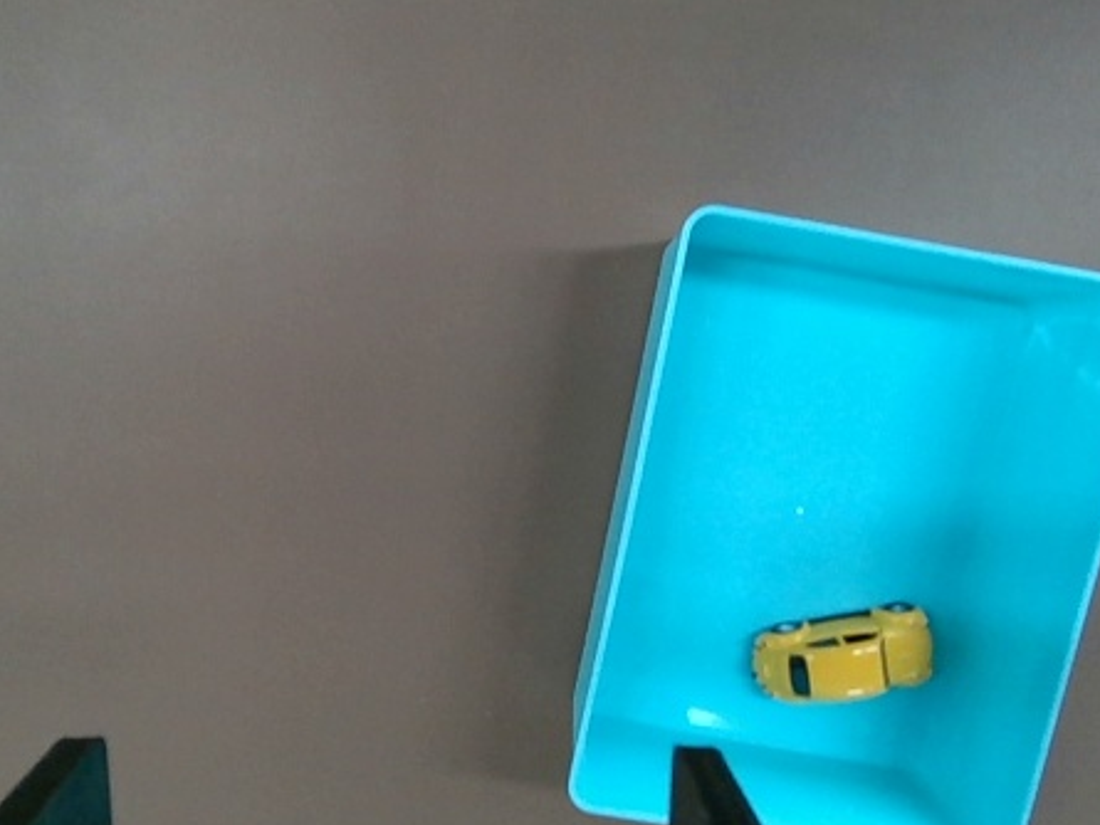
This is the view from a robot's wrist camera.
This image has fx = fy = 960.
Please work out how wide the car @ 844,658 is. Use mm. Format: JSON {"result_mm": 50}
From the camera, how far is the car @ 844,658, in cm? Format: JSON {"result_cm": 55.7}
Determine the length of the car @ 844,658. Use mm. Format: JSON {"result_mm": 105}
